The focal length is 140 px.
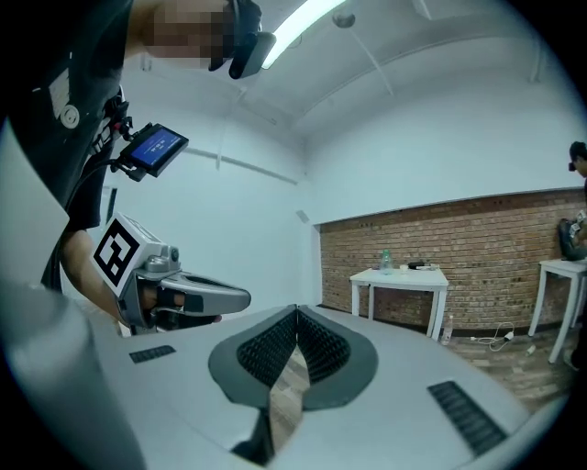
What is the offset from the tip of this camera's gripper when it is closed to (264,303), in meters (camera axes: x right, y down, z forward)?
(-0.401, 0.817, 1.573)

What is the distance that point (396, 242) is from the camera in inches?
55.25

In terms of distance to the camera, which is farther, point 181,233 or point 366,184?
point 366,184

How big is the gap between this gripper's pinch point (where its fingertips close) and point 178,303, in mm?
120

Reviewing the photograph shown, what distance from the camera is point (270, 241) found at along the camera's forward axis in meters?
1.834

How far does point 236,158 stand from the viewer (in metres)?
1.565

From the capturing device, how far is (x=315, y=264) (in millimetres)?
2188

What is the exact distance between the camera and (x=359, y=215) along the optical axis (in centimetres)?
162.7

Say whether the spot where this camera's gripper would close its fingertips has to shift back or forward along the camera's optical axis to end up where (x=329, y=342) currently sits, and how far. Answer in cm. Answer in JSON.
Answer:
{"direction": "back", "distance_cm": 3.4}

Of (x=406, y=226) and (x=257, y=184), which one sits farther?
(x=257, y=184)

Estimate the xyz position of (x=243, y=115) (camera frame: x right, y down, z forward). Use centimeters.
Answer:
(-79.3, -183.9, 162.6)

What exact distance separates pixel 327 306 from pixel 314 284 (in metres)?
0.440

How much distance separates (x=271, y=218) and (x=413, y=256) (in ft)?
5.935

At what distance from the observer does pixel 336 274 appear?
2.012 meters

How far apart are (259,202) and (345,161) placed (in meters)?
1.346

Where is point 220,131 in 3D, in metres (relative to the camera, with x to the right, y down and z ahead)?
(-0.981, -1.368, 1.419)

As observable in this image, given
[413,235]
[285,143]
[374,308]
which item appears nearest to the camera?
[413,235]

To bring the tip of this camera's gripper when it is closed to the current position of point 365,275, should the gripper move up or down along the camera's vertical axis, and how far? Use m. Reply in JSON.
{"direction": "down", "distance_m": 0.328}

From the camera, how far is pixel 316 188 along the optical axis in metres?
2.163

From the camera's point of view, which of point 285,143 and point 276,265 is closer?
point 276,265

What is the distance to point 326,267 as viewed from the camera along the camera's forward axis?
2163mm

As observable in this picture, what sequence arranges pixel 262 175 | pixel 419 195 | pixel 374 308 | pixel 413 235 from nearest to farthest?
pixel 419 195 < pixel 413 235 < pixel 374 308 < pixel 262 175

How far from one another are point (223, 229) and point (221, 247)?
195 millimetres

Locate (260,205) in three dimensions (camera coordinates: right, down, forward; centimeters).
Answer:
(-46.4, -41.8, 178.2)

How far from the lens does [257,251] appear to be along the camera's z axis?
169.7cm

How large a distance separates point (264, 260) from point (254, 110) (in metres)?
2.342

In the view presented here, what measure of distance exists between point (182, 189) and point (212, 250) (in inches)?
28.41
